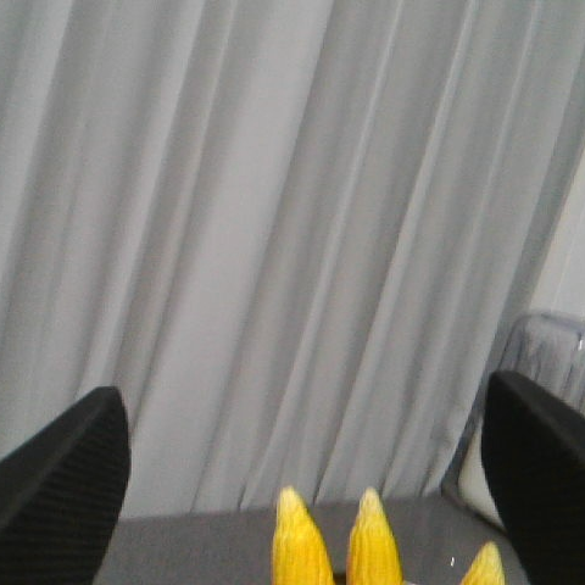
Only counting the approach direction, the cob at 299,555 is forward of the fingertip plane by 241 millimeters.
